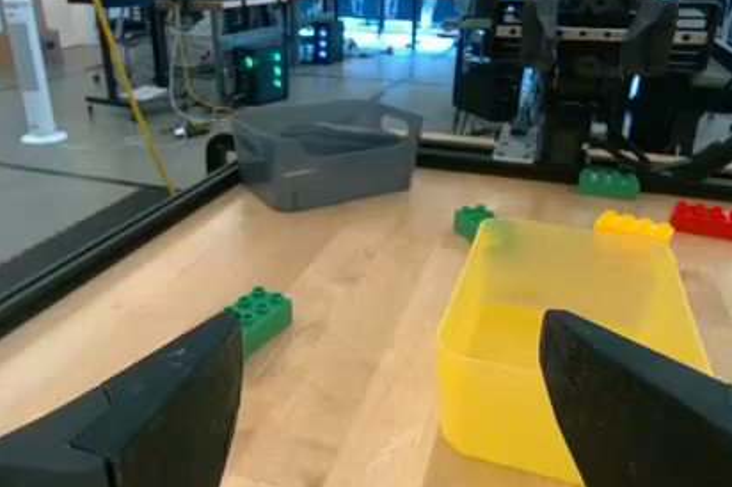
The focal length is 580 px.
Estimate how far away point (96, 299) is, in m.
0.44
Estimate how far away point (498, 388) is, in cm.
26.5
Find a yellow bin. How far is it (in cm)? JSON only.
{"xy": [544, 267], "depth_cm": 41.4}
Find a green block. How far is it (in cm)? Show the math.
Location: (263, 310)
Edge pixels: (243, 297), (274, 336)
Apparent span = √((274 − 243)² + (336 − 297)²) = 50 px
Physical span ≈ 3.4 cm
Distance = focal length × physical span / apparent span = 580 × 3.4 / 50 = 39.4 cm
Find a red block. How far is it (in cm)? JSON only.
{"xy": [702, 221], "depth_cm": 54.7}
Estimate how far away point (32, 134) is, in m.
3.79
